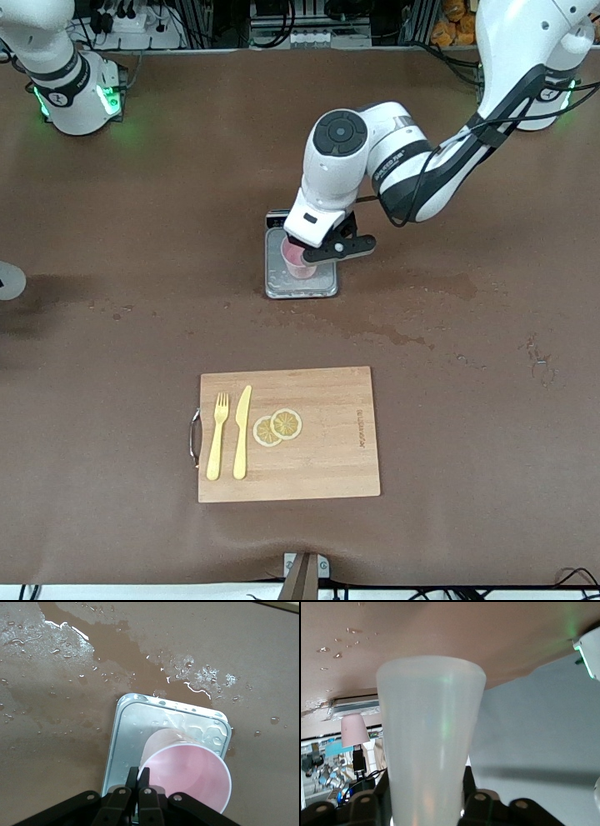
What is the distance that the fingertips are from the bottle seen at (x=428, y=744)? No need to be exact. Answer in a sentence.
The gap between the jaw tips and the bottle seen at (x=428, y=744) is about 47 millimetres.
